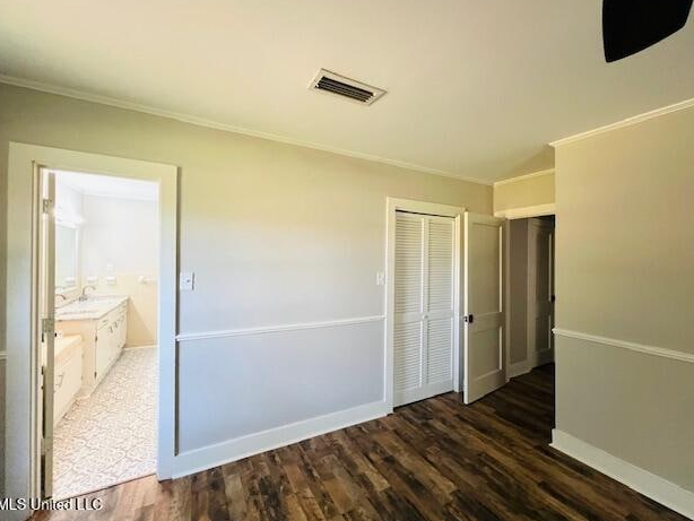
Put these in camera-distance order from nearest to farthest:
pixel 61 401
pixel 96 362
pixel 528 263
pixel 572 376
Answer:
pixel 572 376 < pixel 61 401 < pixel 96 362 < pixel 528 263

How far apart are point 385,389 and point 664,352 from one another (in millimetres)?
1978

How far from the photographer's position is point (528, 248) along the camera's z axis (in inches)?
154

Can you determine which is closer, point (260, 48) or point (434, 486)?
point (260, 48)

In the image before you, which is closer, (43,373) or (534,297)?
(43,373)

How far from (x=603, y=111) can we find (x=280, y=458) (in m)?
3.19

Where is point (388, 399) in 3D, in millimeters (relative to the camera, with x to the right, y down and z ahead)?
(391, 1311, 2790)

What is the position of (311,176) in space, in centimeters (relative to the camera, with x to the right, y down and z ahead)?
(-29, -69, 242)

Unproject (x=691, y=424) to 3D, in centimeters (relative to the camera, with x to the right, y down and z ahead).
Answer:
(199, 95, 168)

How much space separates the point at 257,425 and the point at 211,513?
58 centimetres

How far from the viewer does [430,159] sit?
9.04 ft

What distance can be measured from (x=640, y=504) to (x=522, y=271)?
8.31 ft

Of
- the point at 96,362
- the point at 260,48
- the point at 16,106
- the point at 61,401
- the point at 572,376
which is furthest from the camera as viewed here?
the point at 96,362

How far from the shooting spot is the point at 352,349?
8.61ft

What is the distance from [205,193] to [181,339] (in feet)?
3.28

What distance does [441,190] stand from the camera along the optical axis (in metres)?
3.13

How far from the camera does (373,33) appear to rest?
123 cm

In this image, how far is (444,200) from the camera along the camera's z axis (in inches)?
124

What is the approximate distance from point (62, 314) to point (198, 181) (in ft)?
8.61

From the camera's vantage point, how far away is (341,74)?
4.96ft

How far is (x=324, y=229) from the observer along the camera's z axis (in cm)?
248

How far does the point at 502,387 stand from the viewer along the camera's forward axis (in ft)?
11.2

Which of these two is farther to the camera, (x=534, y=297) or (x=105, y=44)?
(x=534, y=297)
